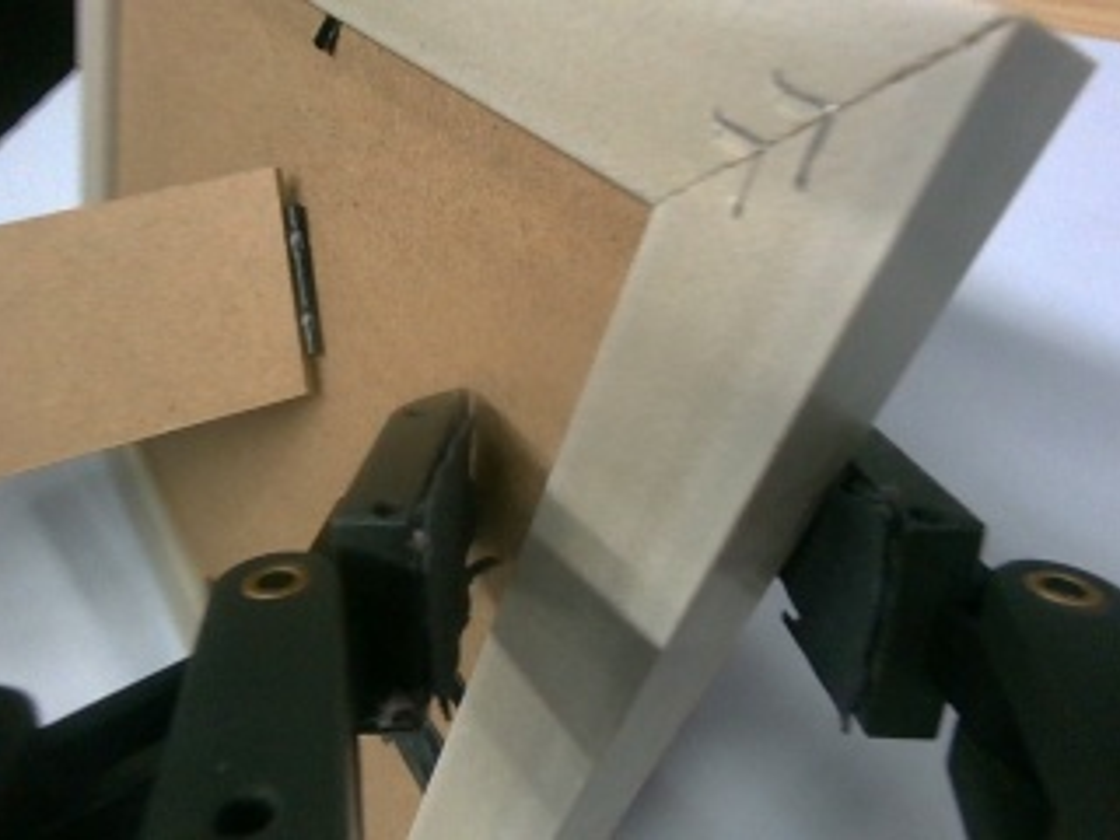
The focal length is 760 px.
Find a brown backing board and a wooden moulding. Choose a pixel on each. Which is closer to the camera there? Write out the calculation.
Brown backing board: at (19, 344), depth: about 15.5 cm
Wooden moulding: at (656, 201), depth: about 7.4 cm
Compare the depths: 7.4 < 15.5
Closer to the camera: wooden moulding
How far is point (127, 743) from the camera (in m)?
0.062
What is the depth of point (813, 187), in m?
0.060
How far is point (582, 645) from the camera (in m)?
0.100
